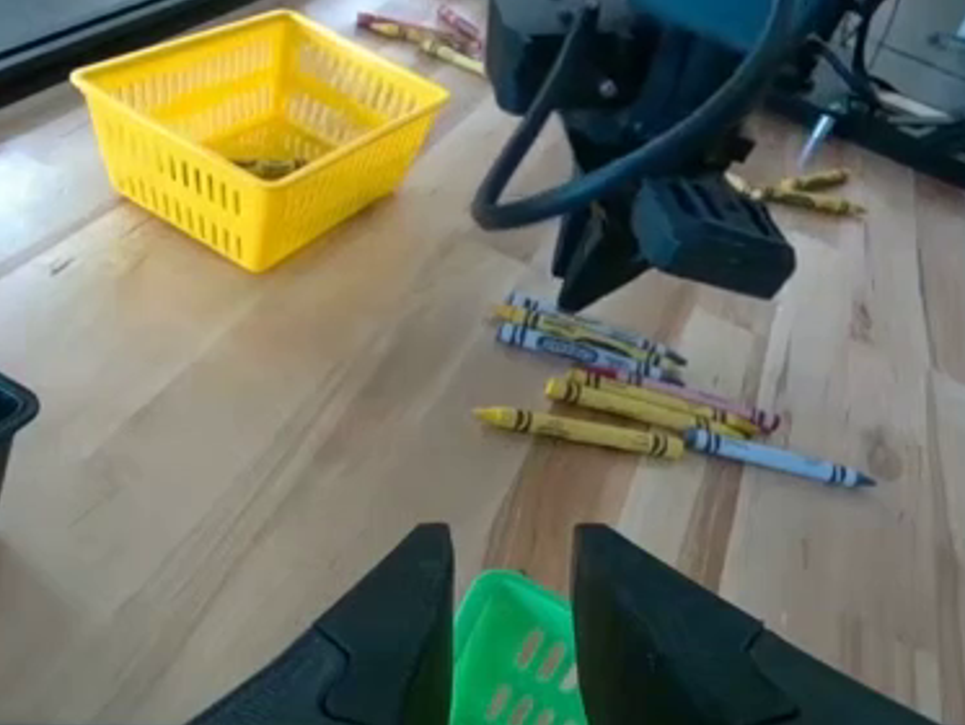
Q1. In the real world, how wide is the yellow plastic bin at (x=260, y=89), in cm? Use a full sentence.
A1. The width of the yellow plastic bin at (x=260, y=89) is 13.4 centimetres.

